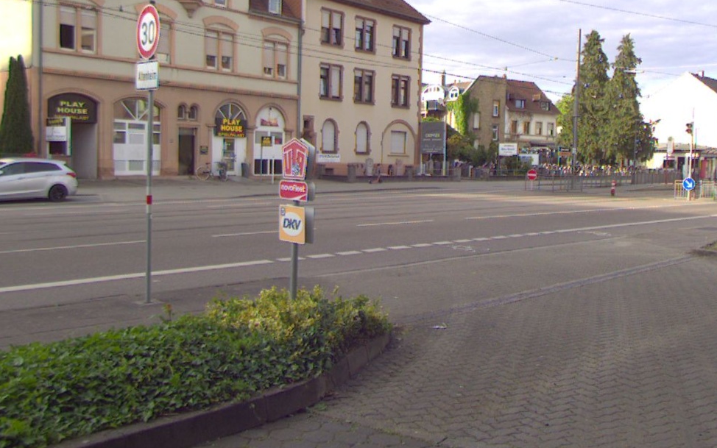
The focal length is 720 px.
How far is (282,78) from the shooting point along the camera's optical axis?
143 feet

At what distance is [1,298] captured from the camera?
349 inches

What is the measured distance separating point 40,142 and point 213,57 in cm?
1069

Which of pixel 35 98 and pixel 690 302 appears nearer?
pixel 690 302

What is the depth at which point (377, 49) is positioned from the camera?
4965 cm

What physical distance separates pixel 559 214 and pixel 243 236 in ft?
36.5

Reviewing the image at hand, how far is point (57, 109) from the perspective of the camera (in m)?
34.2

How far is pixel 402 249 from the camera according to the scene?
46.1 feet

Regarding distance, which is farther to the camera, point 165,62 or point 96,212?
point 165,62

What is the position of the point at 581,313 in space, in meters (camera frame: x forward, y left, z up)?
(8.09, -2.52, -0.96)

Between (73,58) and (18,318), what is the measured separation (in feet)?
98.0

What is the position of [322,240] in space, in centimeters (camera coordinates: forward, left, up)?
(1475, 73, -31)

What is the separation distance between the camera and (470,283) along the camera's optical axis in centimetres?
1031

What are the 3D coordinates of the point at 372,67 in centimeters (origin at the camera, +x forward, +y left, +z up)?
(4940, -98, 1036)

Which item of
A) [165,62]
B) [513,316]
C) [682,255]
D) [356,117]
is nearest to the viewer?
[513,316]

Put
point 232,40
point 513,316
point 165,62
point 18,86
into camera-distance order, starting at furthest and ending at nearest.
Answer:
point 232,40
point 165,62
point 18,86
point 513,316

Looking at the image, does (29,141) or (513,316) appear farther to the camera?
(29,141)

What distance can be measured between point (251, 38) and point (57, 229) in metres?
28.6

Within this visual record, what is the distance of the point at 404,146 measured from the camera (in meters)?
52.9

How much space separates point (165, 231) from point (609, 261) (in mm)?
8921

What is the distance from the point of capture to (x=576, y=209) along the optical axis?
24.3 meters

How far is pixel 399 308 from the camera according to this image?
336 inches

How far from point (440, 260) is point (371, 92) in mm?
38048
